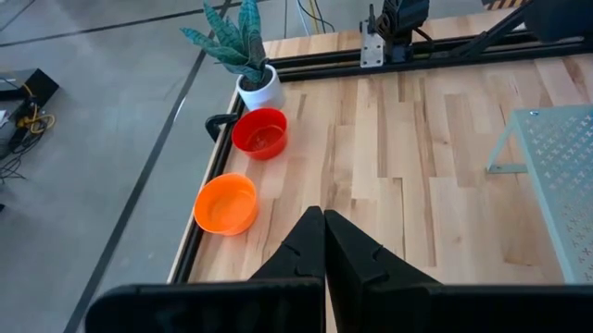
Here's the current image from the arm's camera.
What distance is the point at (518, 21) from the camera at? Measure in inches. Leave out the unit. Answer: 21.6
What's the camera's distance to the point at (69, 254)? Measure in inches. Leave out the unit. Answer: 68.6
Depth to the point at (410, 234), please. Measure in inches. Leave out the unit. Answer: 18.6
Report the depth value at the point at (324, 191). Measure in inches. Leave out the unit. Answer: 21.8
